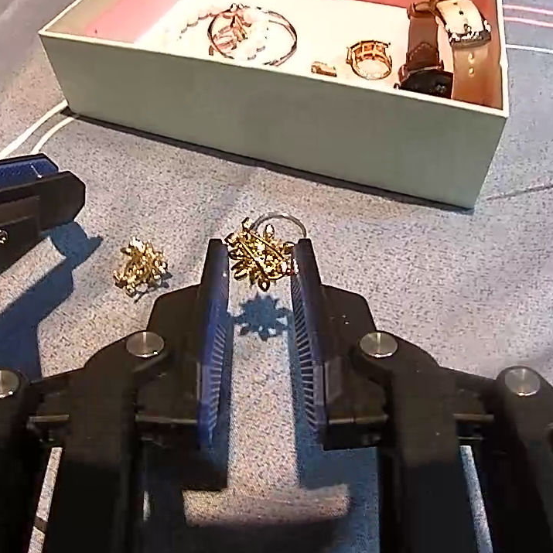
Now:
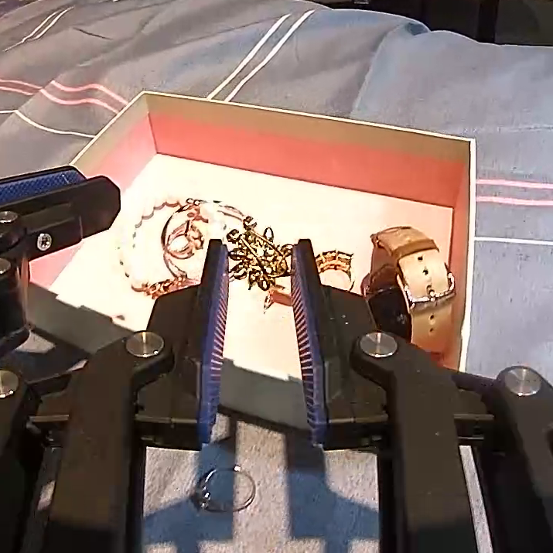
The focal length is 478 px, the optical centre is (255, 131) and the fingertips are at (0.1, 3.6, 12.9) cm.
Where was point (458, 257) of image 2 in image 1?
[490, 21]
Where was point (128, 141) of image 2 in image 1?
out of view
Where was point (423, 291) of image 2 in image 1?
[461, 27]
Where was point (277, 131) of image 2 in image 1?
out of view
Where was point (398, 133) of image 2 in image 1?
out of view
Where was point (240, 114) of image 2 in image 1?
out of view
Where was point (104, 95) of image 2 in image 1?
out of view
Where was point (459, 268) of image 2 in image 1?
[491, 27]
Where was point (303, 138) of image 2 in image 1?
out of view
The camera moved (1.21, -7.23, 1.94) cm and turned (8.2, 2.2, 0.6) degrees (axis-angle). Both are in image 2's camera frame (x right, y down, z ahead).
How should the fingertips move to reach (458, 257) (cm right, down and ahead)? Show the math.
In image 1: (490, 21)
Lens distortion: too large to triangulate
Depth by eye ≈ 19.5 cm
Right of the camera ≈ 9.1 cm
Down from the camera ≈ 5.7 cm
From the fingertips = (right, down, depth) − fingertips = (9.1, 5.7, 19.5) − (0.1, 3.6, 12.9) = (9.0, 2.1, 6.6) cm
Between the fingers? no
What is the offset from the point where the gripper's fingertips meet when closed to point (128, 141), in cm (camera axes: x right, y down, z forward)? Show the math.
In image 1: out of view, so can't triangulate
Depth by eye ≈ 28.4 cm
Right of the camera ≈ -7.8 cm
Down from the camera ≈ 0.6 cm
From the fingertips = (right, down, depth) − fingertips = (-7.8, 0.6, 28.4) − (0.1, 3.6, 12.9) = (-7.9, -3.0, 15.5) cm
Between the fingers? no
